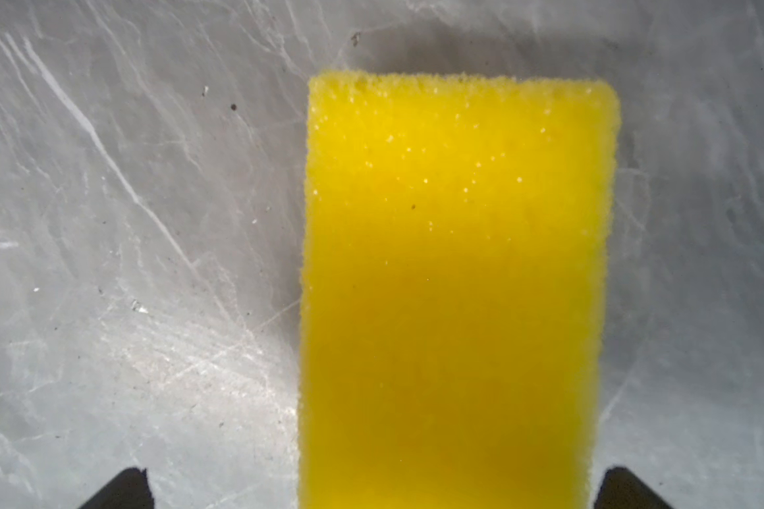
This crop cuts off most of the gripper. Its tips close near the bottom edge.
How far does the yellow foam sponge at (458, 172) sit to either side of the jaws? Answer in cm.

1.7 cm to the right

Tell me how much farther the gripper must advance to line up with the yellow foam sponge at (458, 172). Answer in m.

0.039 m

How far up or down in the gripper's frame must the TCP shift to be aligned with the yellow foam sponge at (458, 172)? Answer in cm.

5.5 cm up

